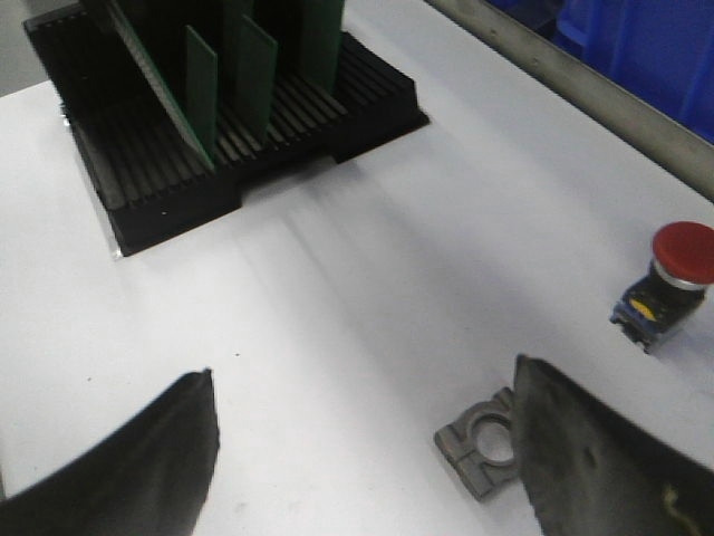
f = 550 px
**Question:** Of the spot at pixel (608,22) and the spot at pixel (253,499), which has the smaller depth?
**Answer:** the spot at pixel (253,499)

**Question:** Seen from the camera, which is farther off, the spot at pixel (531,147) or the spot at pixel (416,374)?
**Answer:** the spot at pixel (531,147)

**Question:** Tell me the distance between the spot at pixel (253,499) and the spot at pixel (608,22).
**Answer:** approx. 40cm

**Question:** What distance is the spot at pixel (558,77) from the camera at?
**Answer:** approx. 48cm

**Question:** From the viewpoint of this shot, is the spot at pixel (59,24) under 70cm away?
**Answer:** yes

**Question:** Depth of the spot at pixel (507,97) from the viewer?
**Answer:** approx. 48cm

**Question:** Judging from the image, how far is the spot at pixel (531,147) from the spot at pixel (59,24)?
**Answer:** approx. 38cm

